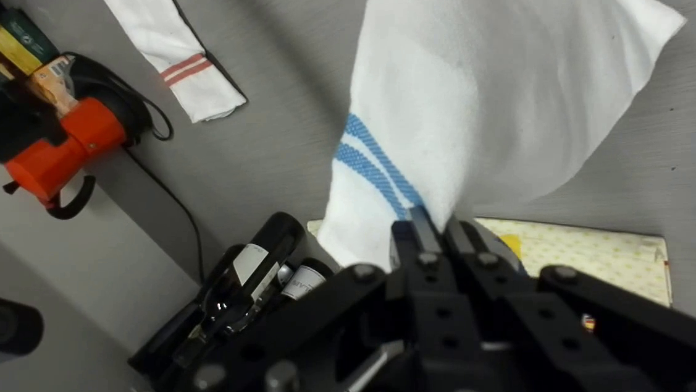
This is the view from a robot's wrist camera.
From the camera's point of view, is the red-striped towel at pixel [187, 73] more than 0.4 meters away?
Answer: yes
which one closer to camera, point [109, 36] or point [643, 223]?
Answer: That's point [643, 223].
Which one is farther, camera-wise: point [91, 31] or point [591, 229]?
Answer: Probably point [91, 31].
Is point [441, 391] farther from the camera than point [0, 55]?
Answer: no
